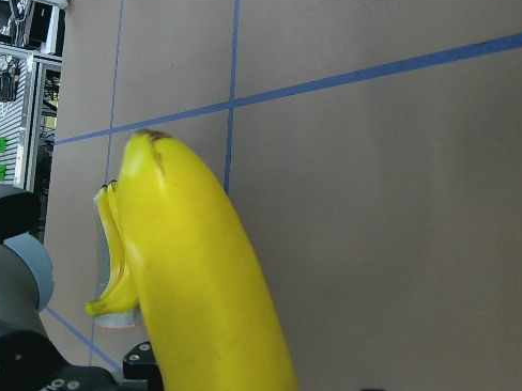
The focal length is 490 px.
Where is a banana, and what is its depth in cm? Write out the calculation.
Location: (193, 270)
Edges: (137, 294), (251, 248)
Span in the image = √((251 − 137)² + (294 − 248)²) = 123 px
Real span ≈ 3.9 cm
Depth = focal length × real span ÷ span in the image = 490 × 3.9 ÷ 123 = 15.5 cm
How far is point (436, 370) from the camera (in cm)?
35.0
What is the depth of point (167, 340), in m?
0.15
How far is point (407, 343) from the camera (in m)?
0.37
